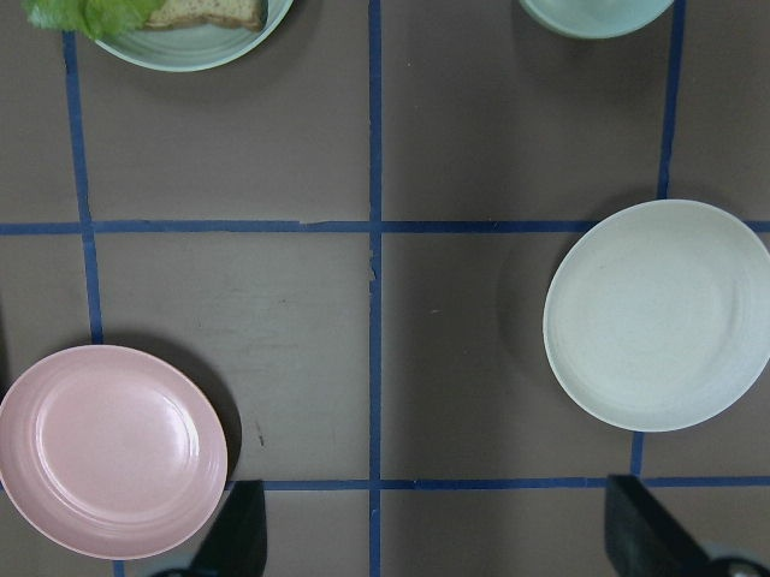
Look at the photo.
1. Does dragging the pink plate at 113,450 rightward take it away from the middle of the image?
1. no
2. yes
1
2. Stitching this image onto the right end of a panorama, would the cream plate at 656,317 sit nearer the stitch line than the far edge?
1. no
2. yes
1
